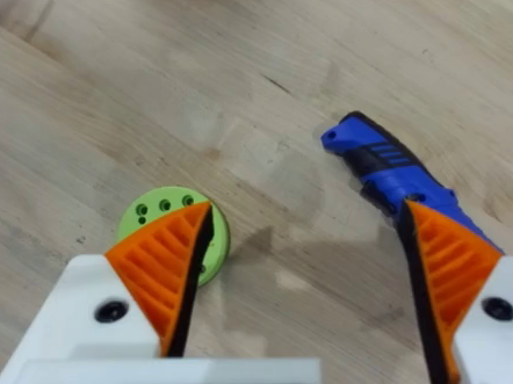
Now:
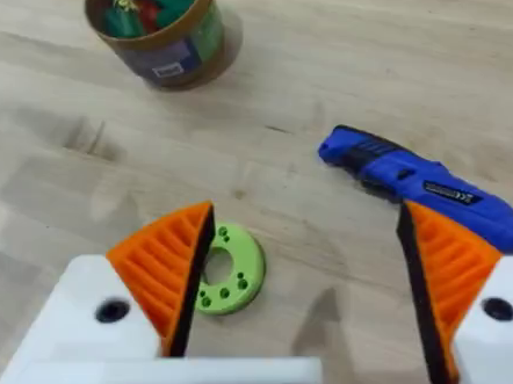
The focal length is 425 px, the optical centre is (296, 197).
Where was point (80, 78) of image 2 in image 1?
out of view
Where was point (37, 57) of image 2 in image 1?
out of view
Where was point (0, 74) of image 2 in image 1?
out of view
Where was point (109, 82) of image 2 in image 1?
out of view
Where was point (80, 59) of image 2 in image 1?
out of view
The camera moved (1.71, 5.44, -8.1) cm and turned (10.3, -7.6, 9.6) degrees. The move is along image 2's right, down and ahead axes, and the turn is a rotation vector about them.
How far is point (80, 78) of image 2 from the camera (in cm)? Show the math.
In image 1: out of view, so can't triangulate
Depth ≈ 52.8 cm
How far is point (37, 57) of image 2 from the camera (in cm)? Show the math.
In image 1: out of view, so can't triangulate
Depth ≈ 54.7 cm
